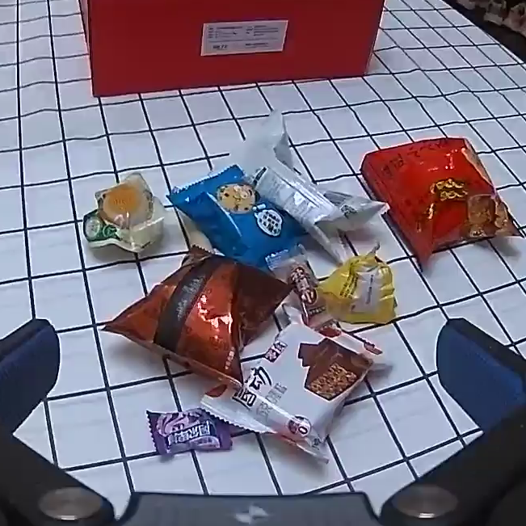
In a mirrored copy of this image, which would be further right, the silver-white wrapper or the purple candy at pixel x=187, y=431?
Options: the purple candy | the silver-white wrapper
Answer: the purple candy
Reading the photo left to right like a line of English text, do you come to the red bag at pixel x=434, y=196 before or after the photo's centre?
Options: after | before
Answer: after
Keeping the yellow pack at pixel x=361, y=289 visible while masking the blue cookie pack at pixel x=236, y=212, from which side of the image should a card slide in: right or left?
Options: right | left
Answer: left
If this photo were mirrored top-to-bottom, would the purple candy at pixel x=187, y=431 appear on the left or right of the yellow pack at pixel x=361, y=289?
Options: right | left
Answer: left
